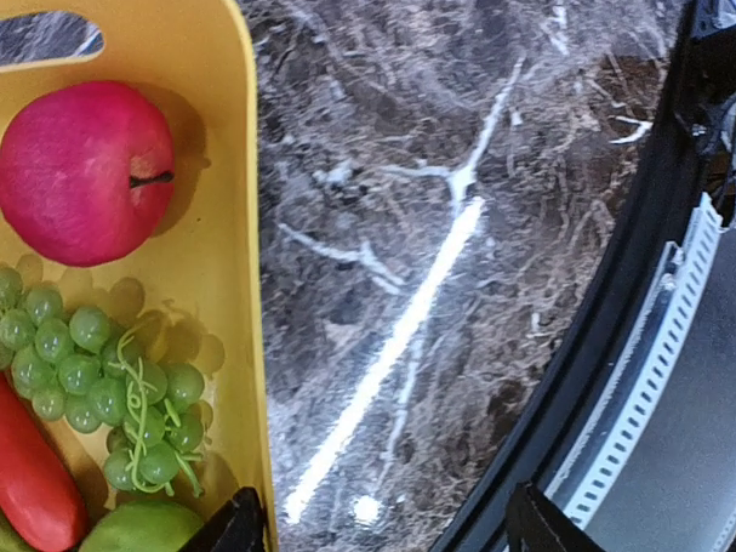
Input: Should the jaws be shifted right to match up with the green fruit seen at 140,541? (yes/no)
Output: no
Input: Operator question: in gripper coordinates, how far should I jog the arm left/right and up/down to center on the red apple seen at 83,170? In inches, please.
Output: To center the red apple seen at 83,170 on the tool axis, the gripper moves 3.5in to the left and 3.1in up.
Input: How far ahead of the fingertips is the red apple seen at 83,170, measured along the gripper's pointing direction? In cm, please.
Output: In the gripper's forward direction, the gap from the tips to the red apple seen at 83,170 measures 4.1cm.
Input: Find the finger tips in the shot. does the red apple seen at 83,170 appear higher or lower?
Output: The red apple seen at 83,170 is higher in the shot.
